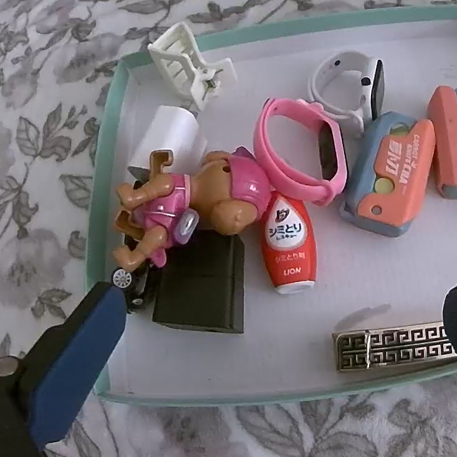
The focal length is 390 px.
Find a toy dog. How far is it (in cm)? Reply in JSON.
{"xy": [227, 193], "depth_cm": 18.1}
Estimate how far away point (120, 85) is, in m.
0.263
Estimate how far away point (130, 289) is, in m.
0.182
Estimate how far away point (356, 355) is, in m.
0.171
